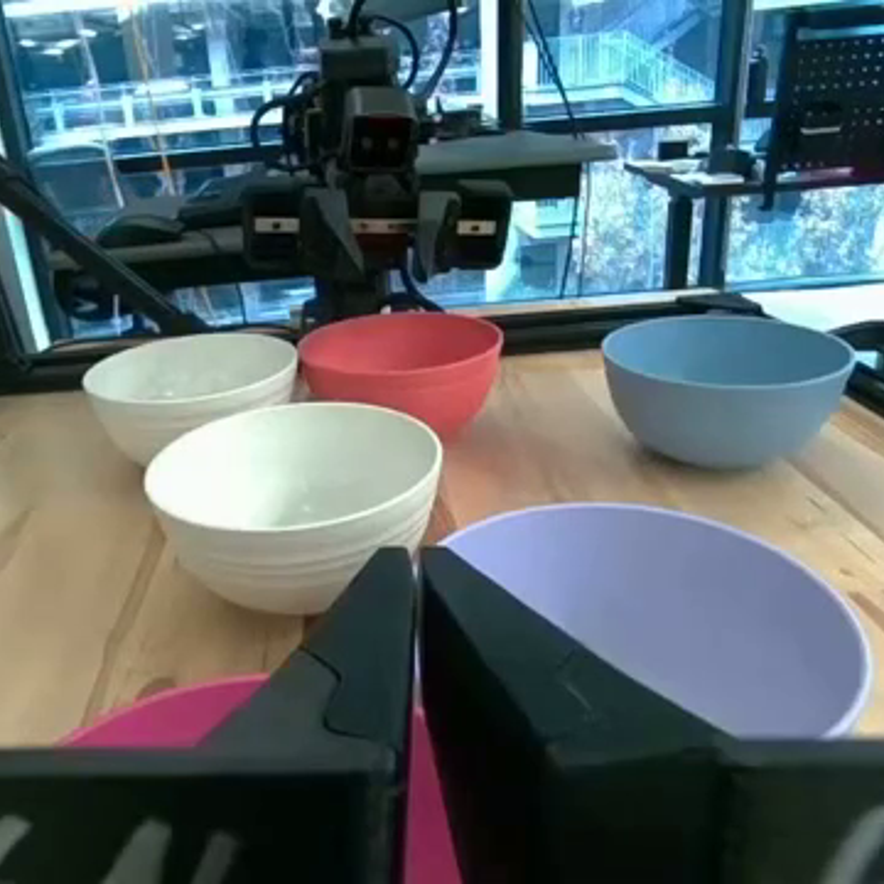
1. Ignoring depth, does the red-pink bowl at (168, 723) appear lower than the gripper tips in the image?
Yes.
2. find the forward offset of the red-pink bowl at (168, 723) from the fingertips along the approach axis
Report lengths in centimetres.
Roughly 10.3 cm.
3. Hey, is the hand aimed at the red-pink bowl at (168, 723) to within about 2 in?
No.
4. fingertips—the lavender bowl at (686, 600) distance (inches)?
Roughly 9.8 in.
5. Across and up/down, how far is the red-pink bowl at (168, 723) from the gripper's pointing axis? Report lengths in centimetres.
Left 6.5 cm, then down 11.0 cm.
